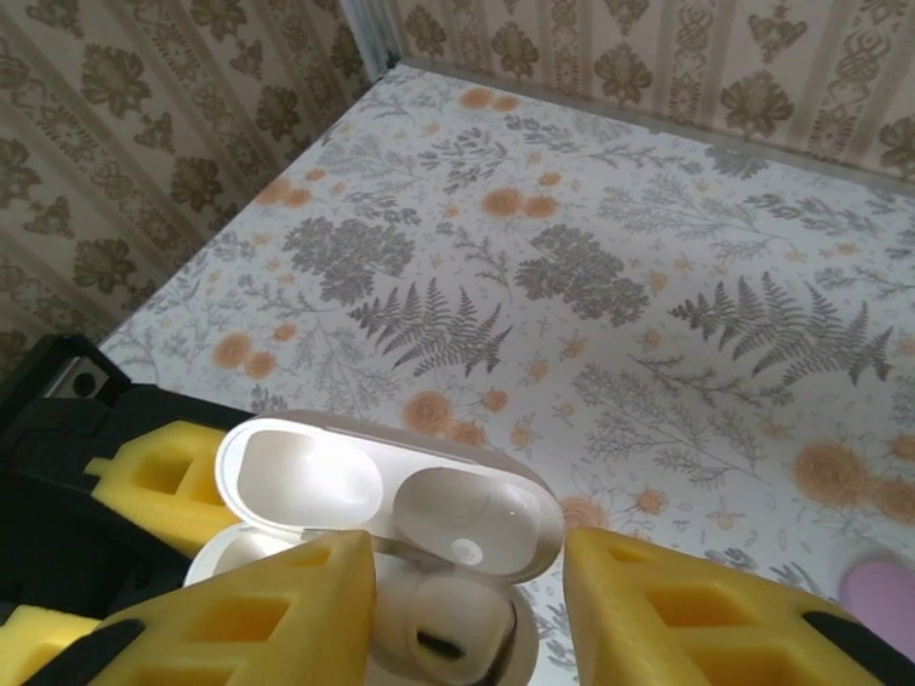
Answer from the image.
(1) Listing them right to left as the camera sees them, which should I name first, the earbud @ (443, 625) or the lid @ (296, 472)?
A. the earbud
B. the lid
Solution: A
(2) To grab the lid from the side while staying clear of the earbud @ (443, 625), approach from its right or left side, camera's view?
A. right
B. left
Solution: B
